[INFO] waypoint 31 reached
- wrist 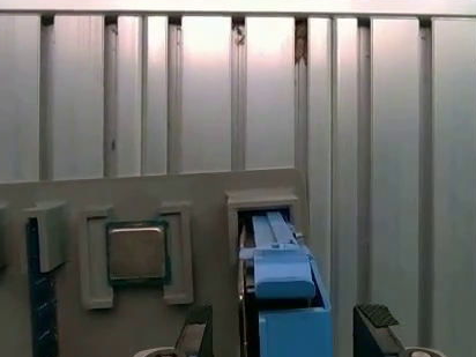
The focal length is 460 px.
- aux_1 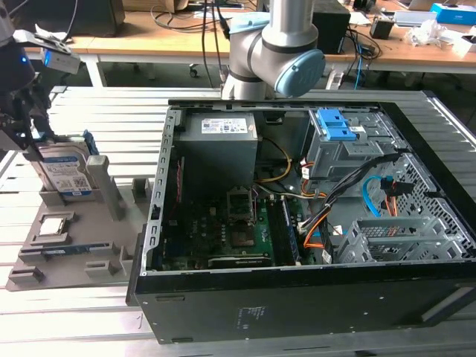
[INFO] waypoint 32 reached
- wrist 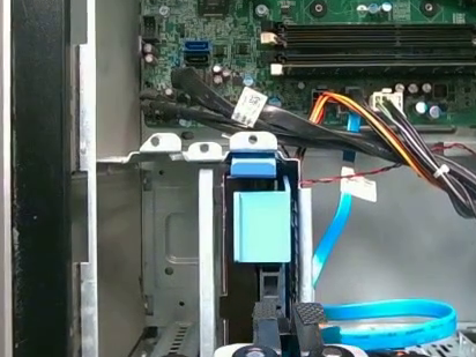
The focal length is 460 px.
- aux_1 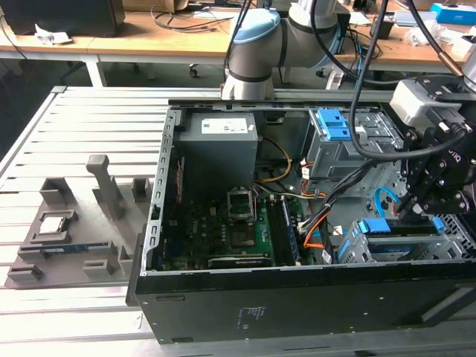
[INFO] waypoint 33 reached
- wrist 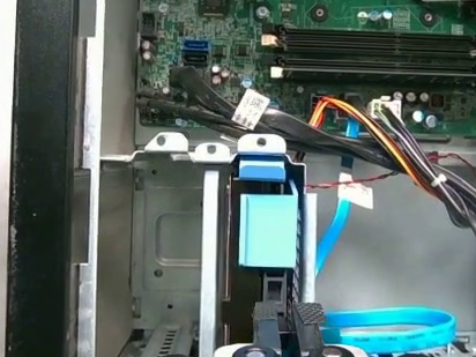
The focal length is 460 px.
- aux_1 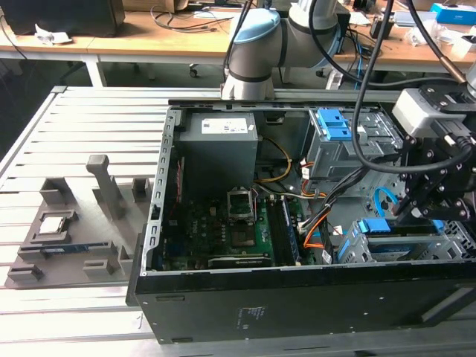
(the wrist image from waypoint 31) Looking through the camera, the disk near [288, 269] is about one hundred thirty-four millimetres away.
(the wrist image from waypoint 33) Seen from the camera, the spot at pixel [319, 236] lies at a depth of three hundred twenty-three millimetres.
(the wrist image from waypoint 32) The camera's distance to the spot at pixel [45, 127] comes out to one hundred fifty-five millimetres.
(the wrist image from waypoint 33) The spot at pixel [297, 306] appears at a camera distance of one hundred fifty-nine millimetres.
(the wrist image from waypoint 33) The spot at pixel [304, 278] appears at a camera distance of one hundred seventy-nine millimetres.
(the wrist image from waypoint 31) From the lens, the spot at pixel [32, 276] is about two hundred sixty millimetres away.
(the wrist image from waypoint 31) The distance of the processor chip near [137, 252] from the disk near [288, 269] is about one hundred fifty-five millimetres.
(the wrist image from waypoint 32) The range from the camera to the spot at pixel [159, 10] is three hundred two millimetres.
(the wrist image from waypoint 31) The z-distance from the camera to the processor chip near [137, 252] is two hundred seventy millimetres.
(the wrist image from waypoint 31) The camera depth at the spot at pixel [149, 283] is two hundred seventy-four millimetres.
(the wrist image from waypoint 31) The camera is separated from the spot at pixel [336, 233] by two hundred ninety-one millimetres.
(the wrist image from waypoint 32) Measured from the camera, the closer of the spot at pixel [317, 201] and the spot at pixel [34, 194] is the spot at pixel [34, 194].
